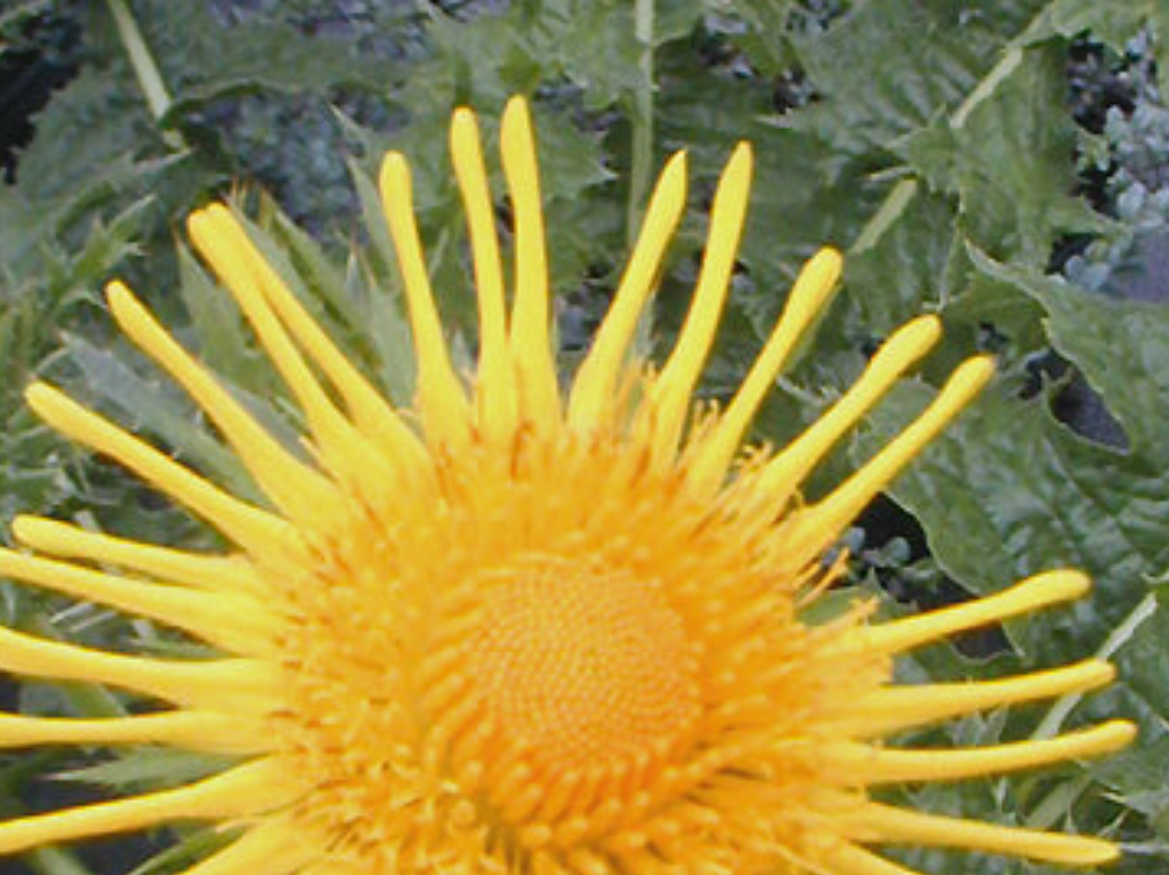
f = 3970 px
Prompt: What's the minimum gripper opening that fits around the flower center disc @ (x=581, y=673), in centimetres?
Response: approximately 1.6 cm

